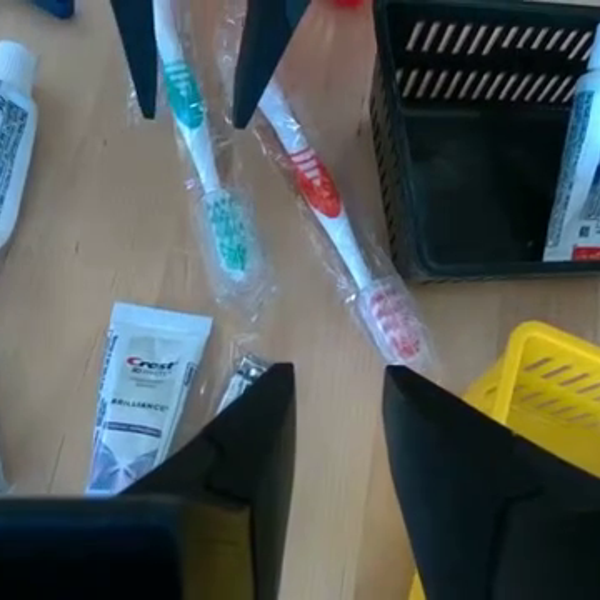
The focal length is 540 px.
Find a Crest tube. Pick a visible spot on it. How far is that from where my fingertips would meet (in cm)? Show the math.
Where the fingertips would meet: pixel (346, 389), depth ≈ 10.9 cm
Crest tube: pixel (147, 374), depth ≈ 19.0 cm
Forward = object depth - fingertip depth = 19.0 - 10.9 = 8.1 cm
Right of the fingertips ≈ -6.2 cm
Down from the fingertips ≈ 0.9 cm
Total distance = sqrt(forward^2 + right^2 + down^2) = sqrt(8.1^2 + (-6.2)^2 + 0.9^2) = 10.2 cm
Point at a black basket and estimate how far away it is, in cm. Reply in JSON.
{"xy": [545, 150], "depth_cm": 25.9}
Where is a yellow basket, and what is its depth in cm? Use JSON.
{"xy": [597, 442], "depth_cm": 21.5}
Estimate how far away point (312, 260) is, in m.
0.222
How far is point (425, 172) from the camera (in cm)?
24.3
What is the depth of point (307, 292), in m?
0.218
